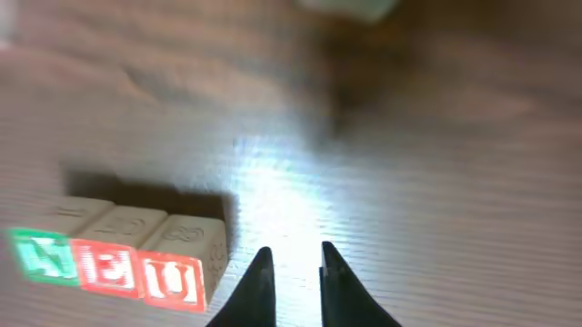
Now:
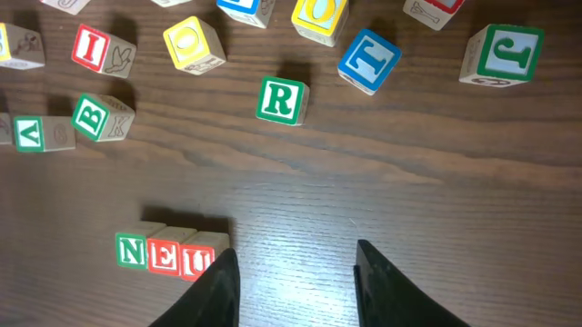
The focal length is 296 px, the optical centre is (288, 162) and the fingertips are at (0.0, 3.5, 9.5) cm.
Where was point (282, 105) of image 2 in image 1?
out of view
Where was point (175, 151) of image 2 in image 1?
[112, 69]
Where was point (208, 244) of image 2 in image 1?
[189, 249]
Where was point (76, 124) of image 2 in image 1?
out of view
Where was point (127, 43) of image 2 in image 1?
out of view
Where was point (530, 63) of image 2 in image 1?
out of view
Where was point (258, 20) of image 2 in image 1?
out of view
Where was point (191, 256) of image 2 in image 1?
[159, 270]
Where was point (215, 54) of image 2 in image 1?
out of view
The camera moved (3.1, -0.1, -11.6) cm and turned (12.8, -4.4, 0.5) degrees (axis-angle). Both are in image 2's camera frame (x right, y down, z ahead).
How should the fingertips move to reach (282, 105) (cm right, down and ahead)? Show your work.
Same point in image 1: out of view, so can't triangulate
Depth ≈ 20.3 cm
Right of the camera = (x − centre x) × depth ÷ focal length = (282 − 288) × 20.3 ÷ 296 = -0.4 cm
Down from the camera = (y − centre y) × depth ÷ focal length = (105 − 162) × 20.3 ÷ 296 = -3.9 cm
From the fingertips = (right, down, depth) − fingertips = (-0.4, -3.9, 20.3) − (0.0, 3.5, 9.5) = (-0.4, -7.4, 10.8) cm
Is that point where the fingertips would close? no
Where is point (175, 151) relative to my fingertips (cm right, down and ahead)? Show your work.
Same point in image 1: (112, 69)
Lens distortion: small
Without the rotation = (112, 69) rotated by (-12.8, 4.4, -0.5) degrees = (147, 142)
Disparity in x = 147 − 175 = -28 px
Pixels from centre = 147 − 288 = -141 px
Depth = (focal length × move right − pixels from centre × move ahead) ÷ disparity = (296 × 3.1 − (-141) × (-11.6)) ÷ (-28) = (917.6 − 1635.6) ÷ (-28) = -718 ÷ (-28) = 25.6 cm
Right of the camera = (x − centre x) × depth ÷ focal length = (175 − 288) × 25.6 ÷ 296 = -9.8 cm
Down from the camera = (y − centre y) × depth ÷ focal length = (151 − 162) × 25.6 ÷ 296 = -1.0 cm
From the fingertips = (right, down, depth) − fingertips = (-9.8, -1.0, 25.6) − (0.0, 3.5, 9.5) = (-9.8, -4.5, 16.1) cm
Is that point where the fingertips would close? no
